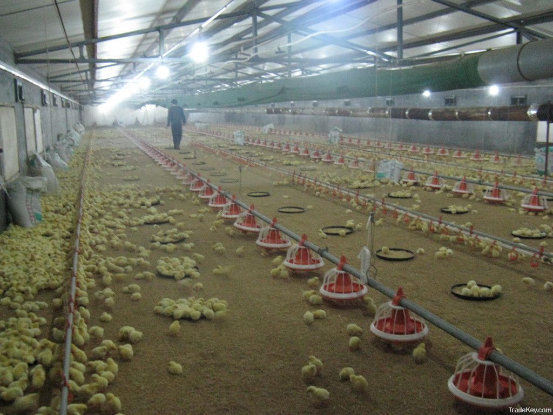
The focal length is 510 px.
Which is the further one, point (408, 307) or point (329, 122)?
point (329, 122)

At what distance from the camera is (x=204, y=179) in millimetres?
10469

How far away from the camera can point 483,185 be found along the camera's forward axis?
973 cm

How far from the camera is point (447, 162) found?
560 inches

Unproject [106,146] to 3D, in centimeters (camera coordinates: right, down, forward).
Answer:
(-756, -272, 2250)

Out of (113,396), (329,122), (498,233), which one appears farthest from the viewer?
(329,122)

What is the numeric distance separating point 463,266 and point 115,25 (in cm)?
803

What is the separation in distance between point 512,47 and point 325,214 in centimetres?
343

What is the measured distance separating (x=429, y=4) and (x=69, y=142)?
14669mm

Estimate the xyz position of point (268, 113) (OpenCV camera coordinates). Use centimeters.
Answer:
(-53, -599, 3225)

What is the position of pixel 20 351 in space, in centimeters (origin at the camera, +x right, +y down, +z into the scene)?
(-158, 89, 312)

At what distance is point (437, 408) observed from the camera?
2.59 metres

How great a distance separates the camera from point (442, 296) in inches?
163

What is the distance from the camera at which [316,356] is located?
313cm

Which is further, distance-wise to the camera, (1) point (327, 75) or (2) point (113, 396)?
(1) point (327, 75)

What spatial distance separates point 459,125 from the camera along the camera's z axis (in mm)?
18344

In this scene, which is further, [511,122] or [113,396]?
[511,122]

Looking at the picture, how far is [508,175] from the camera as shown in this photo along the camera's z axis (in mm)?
11172

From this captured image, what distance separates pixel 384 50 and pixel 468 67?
9.33m

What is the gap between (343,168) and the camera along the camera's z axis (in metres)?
13.6

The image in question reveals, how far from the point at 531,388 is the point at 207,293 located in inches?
98.7

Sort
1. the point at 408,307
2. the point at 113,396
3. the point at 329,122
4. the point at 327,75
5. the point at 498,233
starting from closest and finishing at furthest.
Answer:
the point at 113,396 < the point at 408,307 < the point at 498,233 < the point at 327,75 < the point at 329,122

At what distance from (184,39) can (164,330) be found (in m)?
9.67
